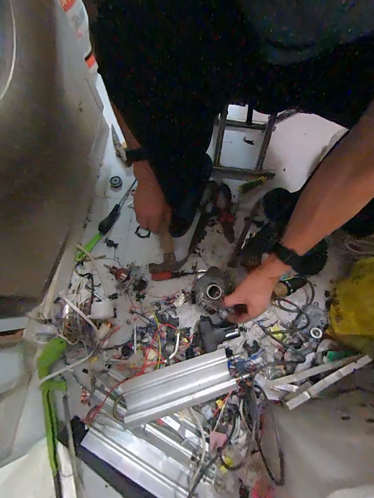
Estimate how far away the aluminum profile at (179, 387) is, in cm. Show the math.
Opposite edges: (124, 418), (235, 378)
Physical size ~ 28.5 cm
Apparent size = sqrt((235 - 124)**2 + (418 - 378)**2) = 118 px
Focal length ~ 200 px
Distance = focal length * physical size / apparent size = 200 * 28.5 / 118 = 48.3 cm
